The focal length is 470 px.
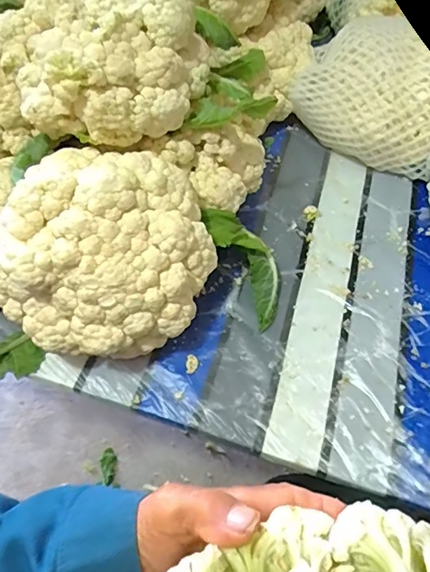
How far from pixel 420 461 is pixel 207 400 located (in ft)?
0.613

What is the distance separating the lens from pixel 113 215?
14.56 inches

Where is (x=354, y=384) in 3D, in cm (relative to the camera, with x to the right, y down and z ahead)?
(12.9, 9.0, 44.5)

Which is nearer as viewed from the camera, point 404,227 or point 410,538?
point 410,538

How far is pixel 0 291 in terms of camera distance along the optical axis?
0.398 meters

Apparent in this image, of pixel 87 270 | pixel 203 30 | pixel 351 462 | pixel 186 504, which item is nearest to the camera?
pixel 186 504

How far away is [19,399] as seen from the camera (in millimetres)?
857

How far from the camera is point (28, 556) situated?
10.98 inches

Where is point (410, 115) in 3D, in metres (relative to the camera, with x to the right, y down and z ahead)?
(0.218, -0.190, 0.510)

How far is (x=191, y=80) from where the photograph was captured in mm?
416

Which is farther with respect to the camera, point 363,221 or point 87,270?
point 363,221

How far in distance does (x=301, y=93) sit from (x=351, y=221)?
0.165m

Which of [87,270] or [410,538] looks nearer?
[410,538]

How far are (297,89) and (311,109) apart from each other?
0.030m

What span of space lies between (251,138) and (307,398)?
0.899 ft

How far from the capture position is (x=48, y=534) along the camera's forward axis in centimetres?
29.0

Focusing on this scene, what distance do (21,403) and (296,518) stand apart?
0.694m

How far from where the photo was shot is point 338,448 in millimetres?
417

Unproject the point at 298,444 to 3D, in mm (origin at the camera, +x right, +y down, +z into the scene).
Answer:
(72, 135, 419)

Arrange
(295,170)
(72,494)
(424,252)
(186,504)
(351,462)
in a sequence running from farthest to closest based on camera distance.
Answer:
(295,170), (424,252), (351,462), (72,494), (186,504)

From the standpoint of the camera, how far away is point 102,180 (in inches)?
14.29

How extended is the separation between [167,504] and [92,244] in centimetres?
18.9

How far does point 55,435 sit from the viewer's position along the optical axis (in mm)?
822
